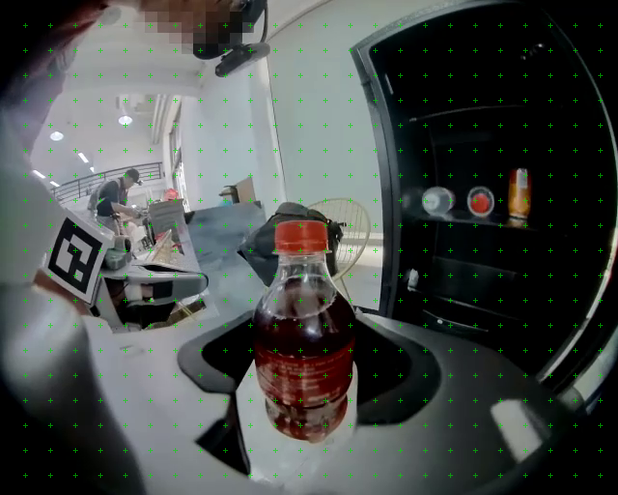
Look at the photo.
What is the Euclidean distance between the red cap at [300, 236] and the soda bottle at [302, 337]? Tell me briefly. About 5.8 centimetres.
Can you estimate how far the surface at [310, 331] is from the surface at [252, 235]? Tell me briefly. Roughly 57.4 centimetres.
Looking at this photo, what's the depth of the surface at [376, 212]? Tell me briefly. Close to 83.1 centimetres.
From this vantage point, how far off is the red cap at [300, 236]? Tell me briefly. Depth: 8.5 centimetres.
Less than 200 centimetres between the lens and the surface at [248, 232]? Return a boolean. true
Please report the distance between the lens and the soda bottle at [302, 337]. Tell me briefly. I'd estimate 7.3 centimetres.
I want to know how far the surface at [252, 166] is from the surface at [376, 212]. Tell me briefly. Roughly 95.6 centimetres.
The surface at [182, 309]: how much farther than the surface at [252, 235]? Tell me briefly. Around 40.8 centimetres deeper.
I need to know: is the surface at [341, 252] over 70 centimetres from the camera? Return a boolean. true
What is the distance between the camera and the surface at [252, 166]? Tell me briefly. Close to 102.3 centimetres.
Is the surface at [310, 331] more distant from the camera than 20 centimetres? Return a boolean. false
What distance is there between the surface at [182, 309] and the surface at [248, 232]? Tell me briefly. Roughly 97.0 centimetres.
